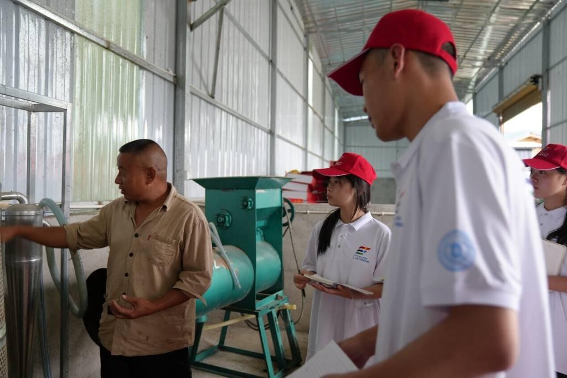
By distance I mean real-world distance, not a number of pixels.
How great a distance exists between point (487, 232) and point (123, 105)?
12.9ft

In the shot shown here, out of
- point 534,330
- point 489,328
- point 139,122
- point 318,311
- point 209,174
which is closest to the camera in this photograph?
point 489,328

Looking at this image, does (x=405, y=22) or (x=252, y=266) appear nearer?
(x=405, y=22)

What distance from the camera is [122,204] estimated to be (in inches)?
88.4

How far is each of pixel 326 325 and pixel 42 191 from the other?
2156 mm

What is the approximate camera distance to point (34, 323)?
82.7 inches

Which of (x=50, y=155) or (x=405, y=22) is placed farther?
(x=50, y=155)

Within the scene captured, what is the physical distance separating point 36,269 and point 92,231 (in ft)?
1.02

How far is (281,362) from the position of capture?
365 cm

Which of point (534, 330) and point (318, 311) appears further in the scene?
point (318, 311)

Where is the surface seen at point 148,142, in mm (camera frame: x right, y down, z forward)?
(-677, -234, 2123)

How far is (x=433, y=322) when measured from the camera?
0.73m

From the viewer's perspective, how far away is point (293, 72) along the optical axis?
445 inches

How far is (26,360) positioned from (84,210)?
1355 millimetres

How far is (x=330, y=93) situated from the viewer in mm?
20203

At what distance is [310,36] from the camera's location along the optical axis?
1377 centimetres

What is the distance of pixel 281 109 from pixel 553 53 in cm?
715

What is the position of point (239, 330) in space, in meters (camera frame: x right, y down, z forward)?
(-0.50, 1.61, 4.81)

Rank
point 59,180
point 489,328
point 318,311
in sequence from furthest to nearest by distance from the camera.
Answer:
1. point 59,180
2. point 318,311
3. point 489,328

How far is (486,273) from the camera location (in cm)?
61

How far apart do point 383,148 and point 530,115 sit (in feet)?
37.0

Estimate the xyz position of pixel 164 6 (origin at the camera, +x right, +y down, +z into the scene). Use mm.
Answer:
(-1318, -2028, 4691)

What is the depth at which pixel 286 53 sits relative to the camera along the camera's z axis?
10.4m
